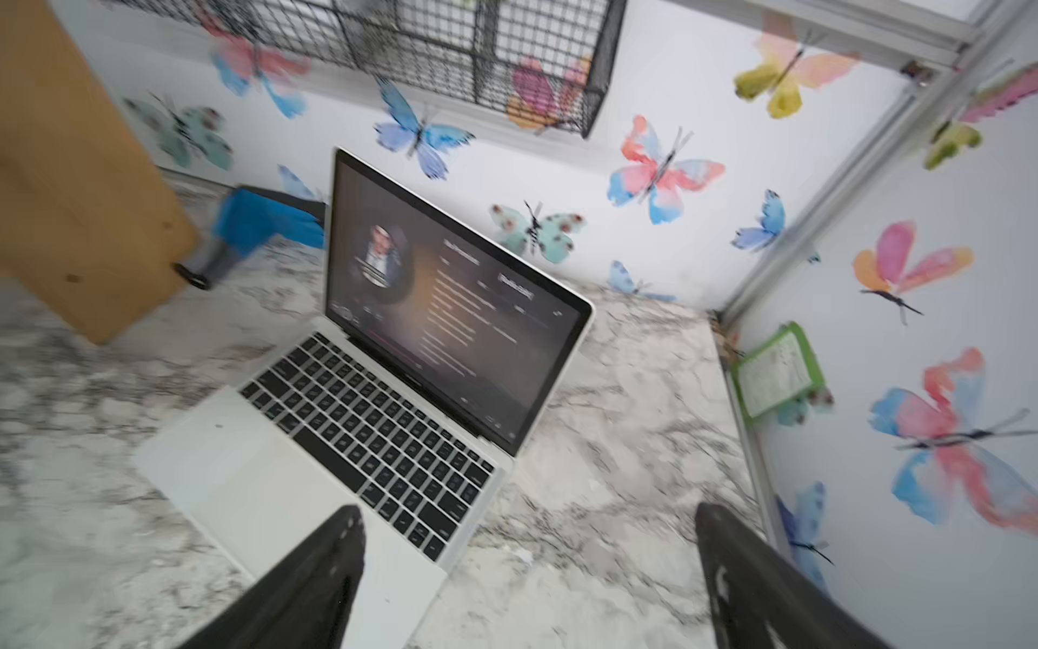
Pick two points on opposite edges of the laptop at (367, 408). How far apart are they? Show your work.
Actual span ≈ 30.7 cm
Endpoints: (274, 348), (496, 493)
Apparent span = √((496 - 274)² + (493 - 348)²) = 265 px
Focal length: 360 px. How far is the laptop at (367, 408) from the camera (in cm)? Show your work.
Distance from the camera = focal length × actual span / apparent span = 360 × 30.7 / 265 = 41.7 cm
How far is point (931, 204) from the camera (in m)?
0.40
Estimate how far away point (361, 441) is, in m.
0.39
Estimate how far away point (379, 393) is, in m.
0.43
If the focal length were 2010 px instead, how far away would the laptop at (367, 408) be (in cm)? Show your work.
Distance from the camera = focal length × actual span / apparent span = 2010 × 30.7 / 265 = 232.9 cm
